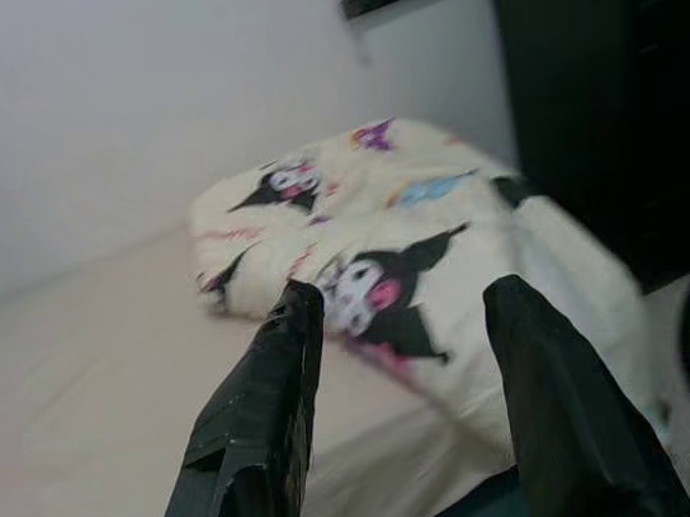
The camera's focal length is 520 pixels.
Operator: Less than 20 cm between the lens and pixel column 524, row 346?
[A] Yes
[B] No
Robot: A
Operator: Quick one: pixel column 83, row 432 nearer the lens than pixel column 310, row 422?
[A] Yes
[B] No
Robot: B
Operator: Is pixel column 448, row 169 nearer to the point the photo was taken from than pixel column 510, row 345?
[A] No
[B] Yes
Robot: A
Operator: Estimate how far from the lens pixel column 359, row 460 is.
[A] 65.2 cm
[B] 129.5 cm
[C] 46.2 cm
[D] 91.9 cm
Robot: A
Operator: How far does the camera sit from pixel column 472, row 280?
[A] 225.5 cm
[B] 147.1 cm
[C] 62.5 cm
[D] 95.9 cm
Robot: C
